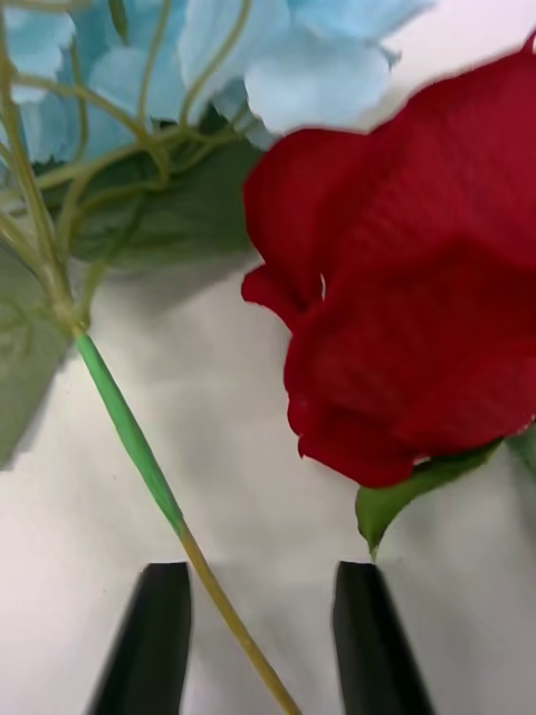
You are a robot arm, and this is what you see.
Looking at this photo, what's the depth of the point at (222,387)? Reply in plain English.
Around 0.123 meters.
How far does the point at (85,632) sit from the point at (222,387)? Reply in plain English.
Just about 0.075 meters.
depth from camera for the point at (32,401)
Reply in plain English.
Approximately 0.123 meters.
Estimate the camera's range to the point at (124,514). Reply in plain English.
Roughly 0.119 meters.
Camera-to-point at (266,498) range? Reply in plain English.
0.119 meters from the camera.
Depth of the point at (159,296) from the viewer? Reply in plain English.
Approximately 0.126 meters.
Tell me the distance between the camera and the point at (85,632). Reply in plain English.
Looks like 0.115 meters.
